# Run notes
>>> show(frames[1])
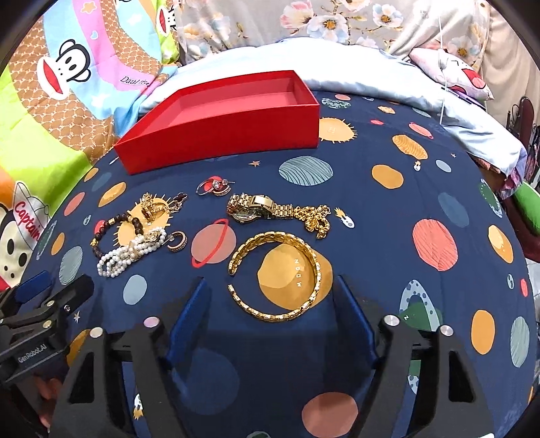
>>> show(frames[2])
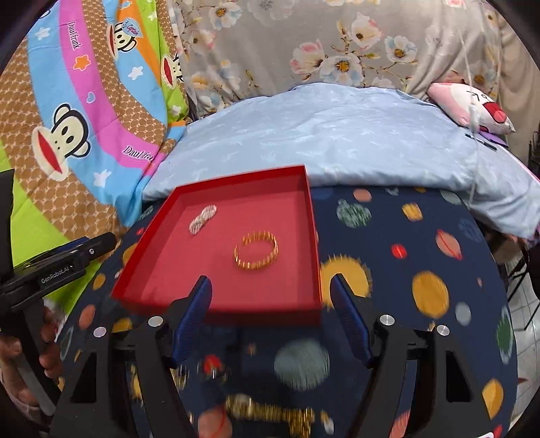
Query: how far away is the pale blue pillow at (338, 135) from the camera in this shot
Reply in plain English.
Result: The depth is 44.7 centimetres.
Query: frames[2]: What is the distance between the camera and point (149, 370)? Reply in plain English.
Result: 4.6 centimetres or so.
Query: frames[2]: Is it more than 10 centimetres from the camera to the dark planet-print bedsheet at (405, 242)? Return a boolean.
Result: True
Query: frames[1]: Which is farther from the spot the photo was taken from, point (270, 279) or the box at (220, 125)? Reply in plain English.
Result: I'd go with the box at (220, 125).
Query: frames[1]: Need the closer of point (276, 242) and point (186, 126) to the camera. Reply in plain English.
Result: That's point (276, 242).
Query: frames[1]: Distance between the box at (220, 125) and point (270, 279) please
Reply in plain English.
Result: About 15.3 centimetres.
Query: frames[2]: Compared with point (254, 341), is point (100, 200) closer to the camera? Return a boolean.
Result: False
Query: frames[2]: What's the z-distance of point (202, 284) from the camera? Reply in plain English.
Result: Maybe 10.3 centimetres.
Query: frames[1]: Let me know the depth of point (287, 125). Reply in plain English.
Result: Depth: 18.7 centimetres.
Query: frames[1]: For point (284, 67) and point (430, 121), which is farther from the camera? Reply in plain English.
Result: I think point (284, 67).
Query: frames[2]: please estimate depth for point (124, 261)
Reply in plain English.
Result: 30.9 centimetres, roughly.
